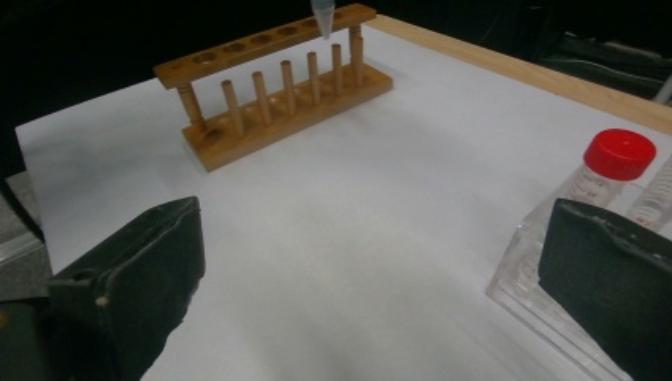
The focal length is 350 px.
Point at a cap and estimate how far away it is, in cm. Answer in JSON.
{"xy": [618, 154], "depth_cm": 13.2}
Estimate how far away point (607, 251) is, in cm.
6.8
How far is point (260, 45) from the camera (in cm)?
33.0
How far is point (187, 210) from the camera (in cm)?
7.9
